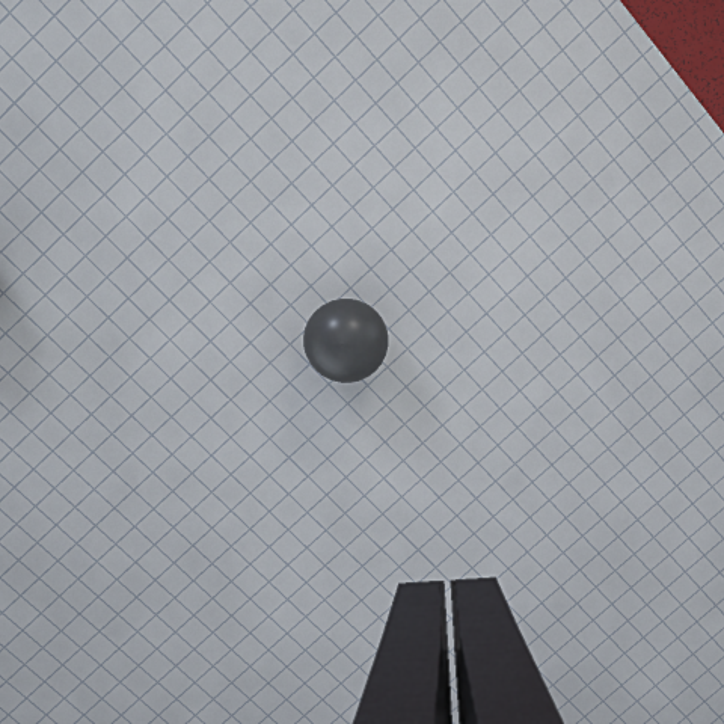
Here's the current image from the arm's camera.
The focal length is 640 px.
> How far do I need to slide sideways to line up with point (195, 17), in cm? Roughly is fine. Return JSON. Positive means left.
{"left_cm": 12}
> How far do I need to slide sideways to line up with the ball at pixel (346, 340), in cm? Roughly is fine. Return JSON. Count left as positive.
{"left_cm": 4}
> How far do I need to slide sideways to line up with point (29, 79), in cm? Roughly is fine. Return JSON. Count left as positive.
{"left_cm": 20}
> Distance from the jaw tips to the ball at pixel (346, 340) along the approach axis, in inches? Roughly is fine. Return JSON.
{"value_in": 7}
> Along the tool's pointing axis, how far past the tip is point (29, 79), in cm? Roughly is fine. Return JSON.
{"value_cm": 23}
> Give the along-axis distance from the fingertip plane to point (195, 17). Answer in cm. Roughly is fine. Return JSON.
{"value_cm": 23}
